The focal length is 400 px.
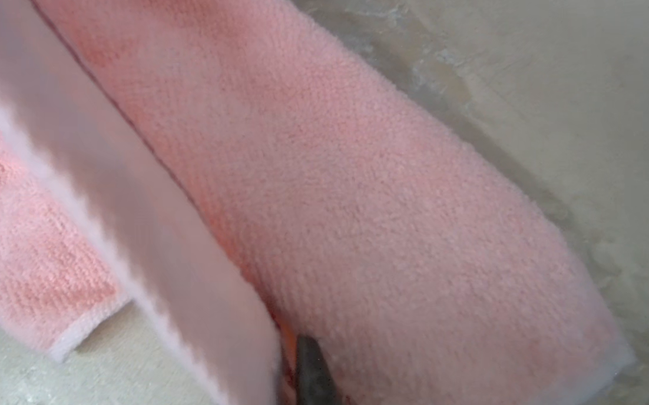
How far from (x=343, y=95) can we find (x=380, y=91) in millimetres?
13

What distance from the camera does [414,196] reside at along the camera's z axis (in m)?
0.13

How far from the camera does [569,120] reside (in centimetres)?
17.4

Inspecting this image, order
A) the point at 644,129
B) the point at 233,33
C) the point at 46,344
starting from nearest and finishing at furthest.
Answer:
the point at 233,33 → the point at 46,344 → the point at 644,129

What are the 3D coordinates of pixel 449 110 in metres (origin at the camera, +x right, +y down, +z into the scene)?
(0.053, -0.038, 0.175)

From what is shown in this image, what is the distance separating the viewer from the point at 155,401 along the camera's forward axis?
5.99 inches

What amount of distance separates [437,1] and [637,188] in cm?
10.8

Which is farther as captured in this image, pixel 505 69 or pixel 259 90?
pixel 505 69

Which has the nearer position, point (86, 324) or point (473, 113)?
point (86, 324)

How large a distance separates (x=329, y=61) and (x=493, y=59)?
9.0 cm

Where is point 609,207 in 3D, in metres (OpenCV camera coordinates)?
(0.107, 0.000, 0.167)

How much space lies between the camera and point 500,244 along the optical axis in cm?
13.1

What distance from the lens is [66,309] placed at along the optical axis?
0.482 feet

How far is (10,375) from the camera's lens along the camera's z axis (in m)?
0.15

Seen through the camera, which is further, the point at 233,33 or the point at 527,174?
the point at 527,174

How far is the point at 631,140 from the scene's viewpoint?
172mm

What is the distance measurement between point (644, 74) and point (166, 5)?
0.637 feet

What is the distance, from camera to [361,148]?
0.13 metres

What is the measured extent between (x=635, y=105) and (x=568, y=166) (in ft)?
0.13

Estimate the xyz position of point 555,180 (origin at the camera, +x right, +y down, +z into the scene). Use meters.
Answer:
(0.090, -0.010, 0.169)

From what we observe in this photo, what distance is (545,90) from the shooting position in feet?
0.58

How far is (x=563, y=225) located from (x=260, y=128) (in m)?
0.12

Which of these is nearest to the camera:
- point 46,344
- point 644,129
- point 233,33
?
point 233,33
